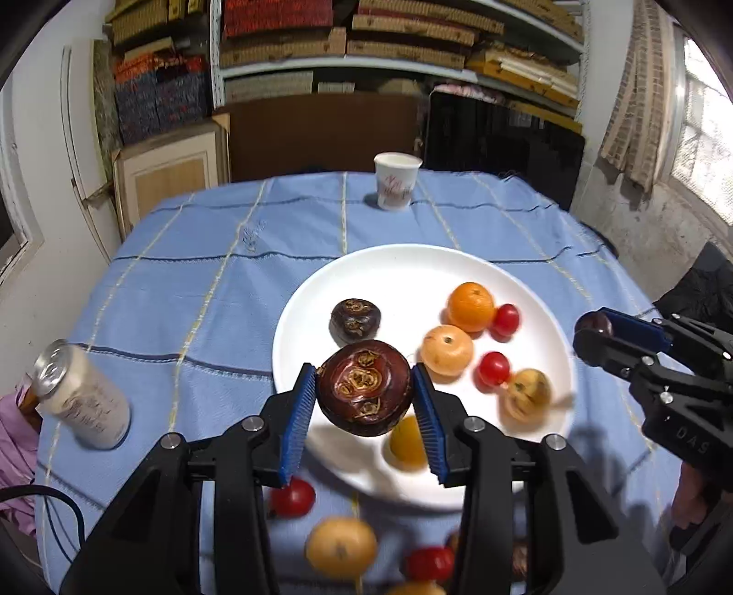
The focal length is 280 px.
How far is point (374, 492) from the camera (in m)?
0.130
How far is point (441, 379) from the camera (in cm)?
21.9
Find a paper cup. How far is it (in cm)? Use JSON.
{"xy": [395, 168], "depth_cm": 37.7}
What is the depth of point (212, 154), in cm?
95.0
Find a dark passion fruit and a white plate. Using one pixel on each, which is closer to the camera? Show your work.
Dark passion fruit: pixel (365, 389), depth ≈ 10.4 cm
White plate: pixel (408, 279), depth ≈ 29.3 cm
Comparison: 10.4 < 29.3
Answer: dark passion fruit
